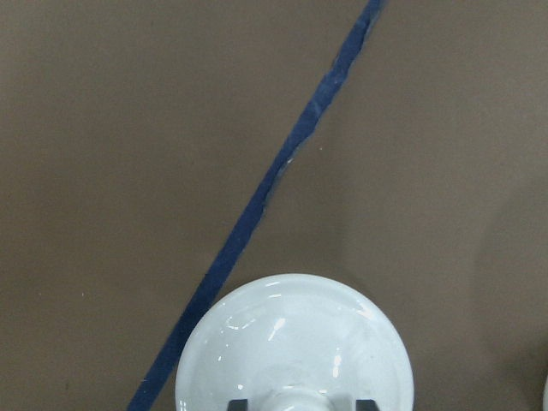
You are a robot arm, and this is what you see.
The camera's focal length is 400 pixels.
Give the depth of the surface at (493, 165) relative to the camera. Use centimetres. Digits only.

18.6

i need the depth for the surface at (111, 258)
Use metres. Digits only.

0.191

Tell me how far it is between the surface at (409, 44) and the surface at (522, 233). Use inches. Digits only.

4.1

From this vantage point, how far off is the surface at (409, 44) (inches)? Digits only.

7.3

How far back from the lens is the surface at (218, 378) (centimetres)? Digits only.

17.8

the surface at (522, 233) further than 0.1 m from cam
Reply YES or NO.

YES.

